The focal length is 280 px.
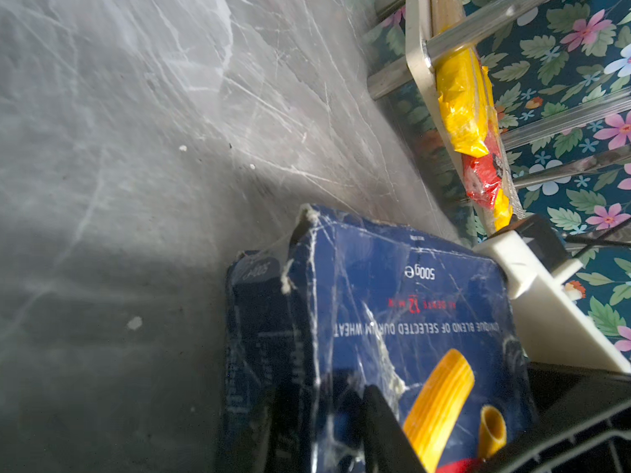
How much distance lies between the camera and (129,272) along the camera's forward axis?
4.20 inches

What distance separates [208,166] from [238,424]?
0.351 feet

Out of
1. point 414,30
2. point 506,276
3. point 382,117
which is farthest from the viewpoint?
point 382,117

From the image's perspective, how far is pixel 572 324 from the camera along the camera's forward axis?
130 mm

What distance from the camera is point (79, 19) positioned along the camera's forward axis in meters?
0.11

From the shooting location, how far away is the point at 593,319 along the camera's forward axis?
0.58 meters

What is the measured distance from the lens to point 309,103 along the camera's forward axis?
0.22 metres

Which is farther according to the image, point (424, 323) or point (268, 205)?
point (268, 205)

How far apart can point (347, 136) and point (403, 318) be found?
192 mm

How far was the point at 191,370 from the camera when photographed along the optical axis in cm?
11.6

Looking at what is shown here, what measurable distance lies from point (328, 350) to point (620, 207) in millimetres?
850

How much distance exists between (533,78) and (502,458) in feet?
2.51

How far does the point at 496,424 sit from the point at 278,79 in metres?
0.21

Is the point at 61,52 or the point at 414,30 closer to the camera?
the point at 61,52

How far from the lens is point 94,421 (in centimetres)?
9.1

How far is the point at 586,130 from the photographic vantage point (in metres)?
0.67

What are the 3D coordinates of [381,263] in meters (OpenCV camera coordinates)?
(0.024, 0.009, 0.101)

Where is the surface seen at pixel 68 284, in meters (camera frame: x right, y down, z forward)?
(-0.079, 0.015, 0.093)

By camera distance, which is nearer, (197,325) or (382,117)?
(197,325)

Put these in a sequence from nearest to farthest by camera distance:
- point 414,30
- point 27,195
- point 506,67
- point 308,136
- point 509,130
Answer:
point 27,195
point 308,136
point 414,30
point 506,67
point 509,130

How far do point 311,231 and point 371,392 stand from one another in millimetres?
49

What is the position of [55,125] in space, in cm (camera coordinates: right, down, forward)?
(-8.7, -3.5, 9.8)

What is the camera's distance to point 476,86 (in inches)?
11.17
